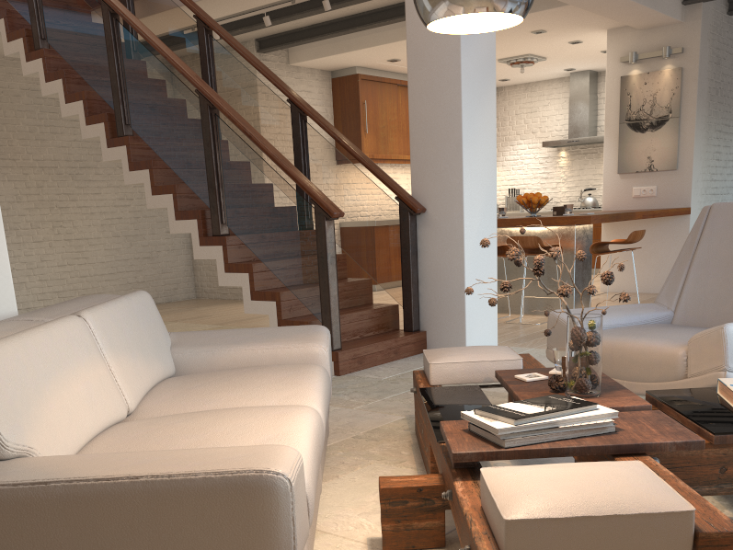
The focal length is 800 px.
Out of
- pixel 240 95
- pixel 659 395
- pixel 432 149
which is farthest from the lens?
pixel 240 95

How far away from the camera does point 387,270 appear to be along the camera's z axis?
242 inches

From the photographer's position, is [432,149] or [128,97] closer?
[432,149]

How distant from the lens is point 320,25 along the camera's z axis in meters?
9.46

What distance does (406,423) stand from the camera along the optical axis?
397 cm

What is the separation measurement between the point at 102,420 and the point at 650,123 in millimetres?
7899

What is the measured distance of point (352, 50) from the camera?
986cm

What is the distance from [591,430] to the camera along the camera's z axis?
2.26 metres

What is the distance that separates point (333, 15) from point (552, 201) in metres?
5.17

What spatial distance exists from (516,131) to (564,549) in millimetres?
12063

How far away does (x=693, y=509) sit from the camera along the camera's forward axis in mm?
1603

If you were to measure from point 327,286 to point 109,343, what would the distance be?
251 cm

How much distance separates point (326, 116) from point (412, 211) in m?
5.42

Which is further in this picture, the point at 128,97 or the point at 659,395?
the point at 128,97

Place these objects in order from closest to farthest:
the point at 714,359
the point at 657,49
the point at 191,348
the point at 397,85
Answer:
the point at 714,359 → the point at 191,348 → the point at 657,49 → the point at 397,85

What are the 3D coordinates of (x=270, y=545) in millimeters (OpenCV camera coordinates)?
(-207, 574, 1649)

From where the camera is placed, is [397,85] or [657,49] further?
[397,85]

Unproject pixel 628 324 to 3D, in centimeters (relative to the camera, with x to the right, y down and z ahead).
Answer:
(132, 25, 406)

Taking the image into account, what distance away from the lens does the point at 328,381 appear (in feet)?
11.0

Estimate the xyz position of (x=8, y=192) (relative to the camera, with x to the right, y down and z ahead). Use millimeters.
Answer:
(-3973, -882, 9296)

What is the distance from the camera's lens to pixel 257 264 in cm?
573

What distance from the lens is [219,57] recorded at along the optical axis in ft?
23.2

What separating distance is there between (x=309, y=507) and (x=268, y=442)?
0.80ft
